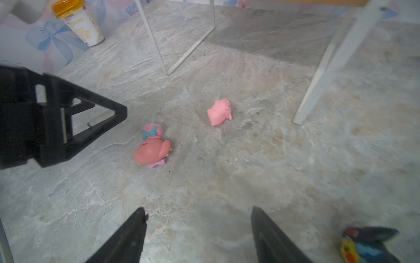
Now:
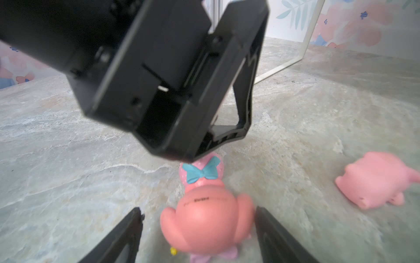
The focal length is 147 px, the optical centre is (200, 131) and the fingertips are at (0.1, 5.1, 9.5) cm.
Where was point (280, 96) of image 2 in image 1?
[194, 70]
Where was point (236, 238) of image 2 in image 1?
[160, 156]
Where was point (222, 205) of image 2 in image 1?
[152, 144]
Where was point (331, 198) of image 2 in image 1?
[207, 126]
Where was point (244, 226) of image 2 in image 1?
[163, 151]
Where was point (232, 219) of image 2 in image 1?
[157, 150]
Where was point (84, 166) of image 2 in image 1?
[89, 153]
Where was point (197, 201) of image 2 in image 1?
[143, 145]
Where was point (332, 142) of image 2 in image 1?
[215, 96]
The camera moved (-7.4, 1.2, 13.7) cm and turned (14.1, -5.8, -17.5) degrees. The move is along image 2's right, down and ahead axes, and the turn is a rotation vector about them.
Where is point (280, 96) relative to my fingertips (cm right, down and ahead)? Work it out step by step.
In image 1: (194, 70)
Lens distortion: small
With the camera's turn undone = (194, 70) rotated by (-14.1, 5.8, 17.5) degrees = (221, 112)
Disparity in x = 221 - 280 = -59 px
Pixels from centre = 221 - 200 = 21 px
Depth = (focal length × move right - pixels from centre × move ahead) / disparity = (147 × (-7.4) - 21 × 13.7) / (-59) = (-1087.8 - 287.7) / (-59) = -1375.5 / (-59) = 23.3 cm
Right of the camera ≈ 12.6 cm
Down from the camera ≈ -5.3 cm
Offset = (right, down, depth) - fingertips = (12.6, -5.3, 23.3) - (0.1, 5.1, 9.5) = (12.5, -10.4, 13.8) cm
Between the fingers? no
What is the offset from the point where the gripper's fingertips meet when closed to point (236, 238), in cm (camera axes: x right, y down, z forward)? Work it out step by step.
In image 1: (160, 156)
Lens distortion: small
With the camera's turn undone = (160, 156) rotated by (-14.1, 5.8, 17.5) degrees = (162, 182)
Disparity in x = 162 - 236 = -74 px
Pixels from centre = 162 - 200 = -38 px
Depth = (focal length × move right - pixels from centre × move ahead) / disparity = (147 × (-7.4) - (-38) × 13.7) / (-74) = (-1087.8 - (-520.6)) / (-74) = -567.2 / (-74) = 7.7 cm
Right of the camera ≈ 1.9 cm
Down from the camera ≈ 5.2 cm
Offset = (right, down, depth) - fingertips = (1.9, 5.2, 7.7) - (0.1, 5.1, 9.5) = (1.8, 0.1, -1.8) cm
Between the fingers? yes
